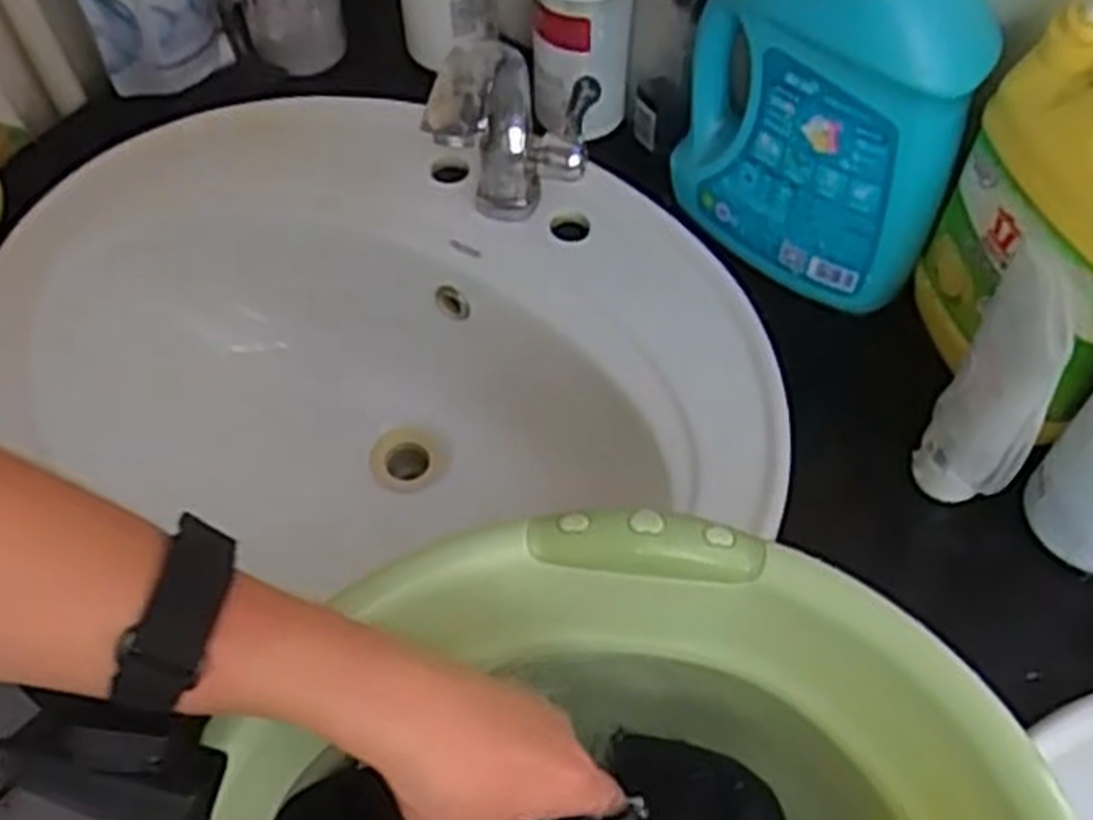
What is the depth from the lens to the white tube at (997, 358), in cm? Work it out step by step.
Edge pixels: (1057, 255), (934, 501)
Actual size parallel to the image plane ≈ 15.0 cm
Size in pixels = √((1057 − 934)² + (501 − 255)²) = 275 px
Focal length ≈ 1060 px
Distance from the camera = focal length × actual size ÷ size in pixels = 1060 × 15.0 ÷ 275 = 57.8 cm
